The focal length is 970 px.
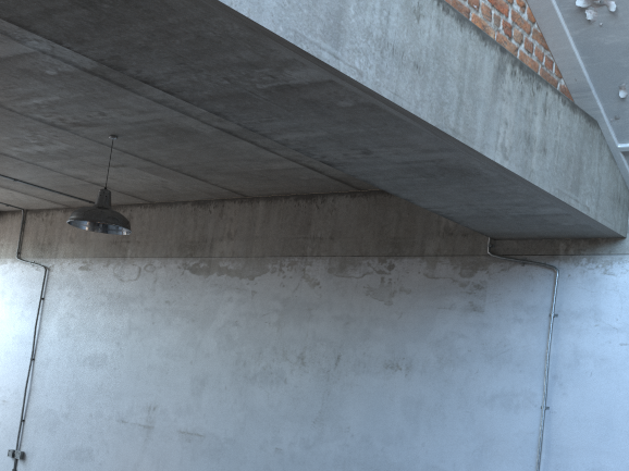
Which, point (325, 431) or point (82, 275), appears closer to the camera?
point (325, 431)

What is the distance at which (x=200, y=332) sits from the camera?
9536 millimetres

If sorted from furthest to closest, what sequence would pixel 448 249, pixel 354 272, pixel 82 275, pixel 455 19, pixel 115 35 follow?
pixel 82 275, pixel 354 272, pixel 448 249, pixel 455 19, pixel 115 35

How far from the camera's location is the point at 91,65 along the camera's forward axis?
628cm

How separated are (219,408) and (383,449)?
6.43ft

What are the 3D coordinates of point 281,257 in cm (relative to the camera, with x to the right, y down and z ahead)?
(-31, 21, 907)

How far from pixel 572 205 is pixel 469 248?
5.32 ft

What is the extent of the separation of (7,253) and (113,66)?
7753 millimetres

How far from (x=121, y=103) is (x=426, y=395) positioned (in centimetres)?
325

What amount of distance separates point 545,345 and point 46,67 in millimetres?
4020

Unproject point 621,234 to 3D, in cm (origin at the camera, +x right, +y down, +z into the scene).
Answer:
(222, -1, 688)

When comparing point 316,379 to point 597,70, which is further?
point 316,379

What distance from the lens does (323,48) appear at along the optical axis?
4298 mm

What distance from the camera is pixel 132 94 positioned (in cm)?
675

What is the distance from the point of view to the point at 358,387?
8.17 meters

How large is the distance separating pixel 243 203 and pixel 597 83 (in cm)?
418

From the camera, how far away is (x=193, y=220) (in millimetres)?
9954

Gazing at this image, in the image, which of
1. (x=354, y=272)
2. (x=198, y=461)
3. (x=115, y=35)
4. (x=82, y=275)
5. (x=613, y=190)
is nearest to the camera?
(x=115, y=35)

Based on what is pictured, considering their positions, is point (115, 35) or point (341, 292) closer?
point (115, 35)

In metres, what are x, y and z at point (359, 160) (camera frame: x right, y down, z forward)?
(0.27, -0.45, 5.83)

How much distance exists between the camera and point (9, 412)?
443 inches

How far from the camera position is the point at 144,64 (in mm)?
4670

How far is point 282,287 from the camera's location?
8982 millimetres
